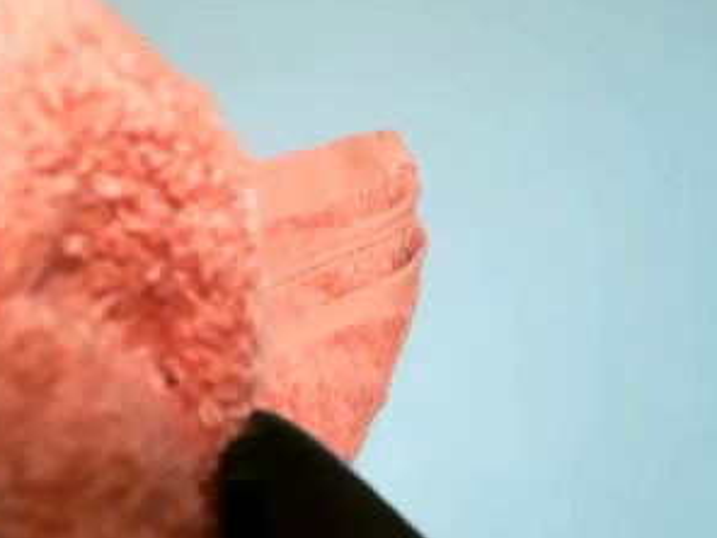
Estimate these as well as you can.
Is it the point at (x=316, y=425) or the point at (x=577, y=192) that's closer to the camera?
Answer:
the point at (x=316, y=425)
If you stretched a string from the point at (x=318, y=134) straight to the point at (x=577, y=192), how long would it be (centimetres)? Write numbers in words.
Answer:
seven centimetres
More than 10 centimetres between the camera and the point at (x=369, y=219)?
Answer:
yep
How far apart, point to point, are the point at (x=710, y=308) and the point at (x=379, y=323) (centimetres)? Write numbers in words.
Answer:
eight centimetres
Depth reading at the point at (x=287, y=158) (centimetres)? Write numbers in words.
Answer:
twenty-one centimetres
i need the depth for the point at (x=710, y=308)
In centimetres, please. Write numbers in words.
Answer:
twenty-two centimetres
